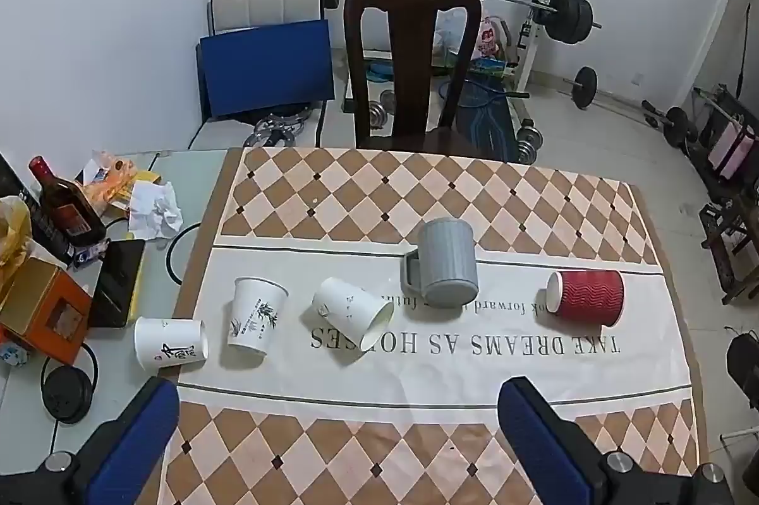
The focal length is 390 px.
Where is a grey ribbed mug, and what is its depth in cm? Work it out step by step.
Pixel: (442, 262)
Endpoints: (434, 219), (441, 308)
Span in the image = √((441 - 434)² + (308 - 219)²) = 89 px
True span ≈ 12.1 cm
Depth = focal length × true span / span in the image = 390 × 12.1 / 89 = 53.0 cm
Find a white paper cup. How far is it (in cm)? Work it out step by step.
Pixel: (352, 313)
Endpoints: (338, 331), (361, 289)
Span in the image = √((361 - 338)² + (331 - 289)²) = 48 px
True span ≈ 5.9 cm
Depth = focal length × true span / span in the image = 390 × 5.9 / 48 = 47.9 cm
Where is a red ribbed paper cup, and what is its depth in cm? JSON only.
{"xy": [586, 297], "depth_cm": 46.5}
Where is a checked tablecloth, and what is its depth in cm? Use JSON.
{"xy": [333, 482], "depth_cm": 41.0}
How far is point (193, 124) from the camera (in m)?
1.185
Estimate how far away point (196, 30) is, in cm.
104.6
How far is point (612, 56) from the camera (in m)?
1.854
